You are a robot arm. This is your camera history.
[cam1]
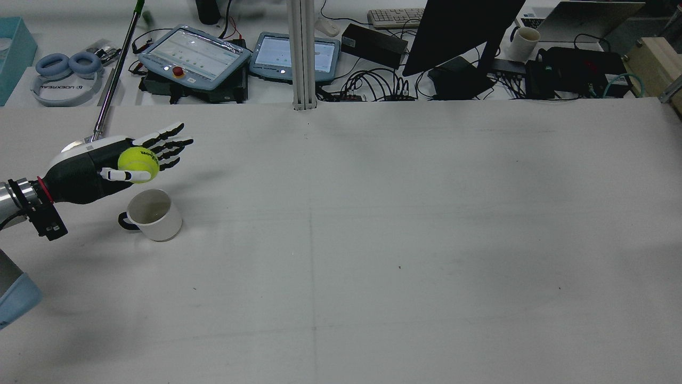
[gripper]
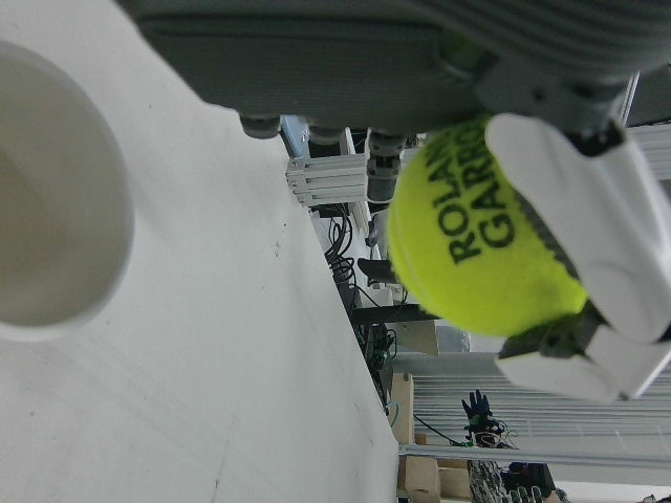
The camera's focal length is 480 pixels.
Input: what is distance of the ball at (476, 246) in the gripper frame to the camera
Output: It's roughly 0.124 m from the lens.
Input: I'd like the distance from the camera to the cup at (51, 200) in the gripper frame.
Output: It's 0.237 m away.
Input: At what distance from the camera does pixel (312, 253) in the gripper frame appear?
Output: Close to 0.757 m.
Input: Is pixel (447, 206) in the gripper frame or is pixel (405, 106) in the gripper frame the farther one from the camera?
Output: Pixel (447, 206) in the gripper frame sits farther back.
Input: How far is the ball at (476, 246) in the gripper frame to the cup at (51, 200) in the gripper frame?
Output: Somewhere around 0.210 m.
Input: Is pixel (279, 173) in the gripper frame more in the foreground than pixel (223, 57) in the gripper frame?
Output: no
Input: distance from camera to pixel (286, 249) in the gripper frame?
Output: 0.647 m from the camera.
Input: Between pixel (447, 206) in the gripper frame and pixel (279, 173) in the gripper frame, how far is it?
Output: It's about 0.525 m.
